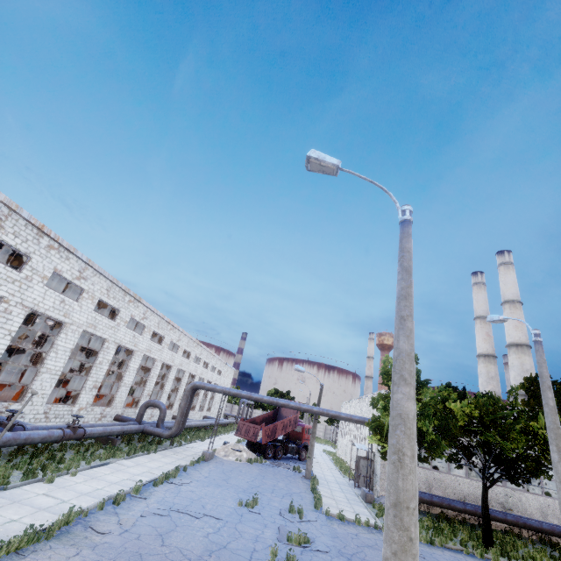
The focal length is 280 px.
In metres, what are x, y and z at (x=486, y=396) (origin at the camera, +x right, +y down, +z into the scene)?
(13.51, 7.60, 18.36)

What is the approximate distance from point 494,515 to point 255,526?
18099mm

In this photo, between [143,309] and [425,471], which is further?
[143,309]

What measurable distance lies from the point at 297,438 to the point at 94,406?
20933 millimetres

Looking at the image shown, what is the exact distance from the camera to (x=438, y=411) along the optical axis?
17859 mm

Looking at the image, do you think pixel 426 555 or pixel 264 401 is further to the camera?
pixel 264 401

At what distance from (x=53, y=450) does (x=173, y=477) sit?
6484 millimetres

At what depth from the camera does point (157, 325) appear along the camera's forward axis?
3031 cm

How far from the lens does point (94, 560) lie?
24.1 feet

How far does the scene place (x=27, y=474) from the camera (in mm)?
11078

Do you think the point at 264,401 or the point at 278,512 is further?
the point at 264,401

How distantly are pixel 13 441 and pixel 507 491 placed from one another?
3142cm

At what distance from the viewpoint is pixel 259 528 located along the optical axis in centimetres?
1160

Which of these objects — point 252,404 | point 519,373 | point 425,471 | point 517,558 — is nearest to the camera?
point 517,558

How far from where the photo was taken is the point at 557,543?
18.9 metres

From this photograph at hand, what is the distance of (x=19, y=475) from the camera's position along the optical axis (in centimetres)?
1149

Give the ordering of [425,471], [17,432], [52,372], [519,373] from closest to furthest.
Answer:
[17,432]
[52,372]
[425,471]
[519,373]

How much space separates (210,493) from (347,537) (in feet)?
22.7

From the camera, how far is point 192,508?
11.9m

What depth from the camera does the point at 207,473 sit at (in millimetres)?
17938

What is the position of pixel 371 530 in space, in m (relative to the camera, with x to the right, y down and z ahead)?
(4.60, 12.70, 14.23)

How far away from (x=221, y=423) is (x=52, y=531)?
135 ft

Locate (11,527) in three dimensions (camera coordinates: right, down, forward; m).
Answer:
(-7.65, 7.02, 7.98)
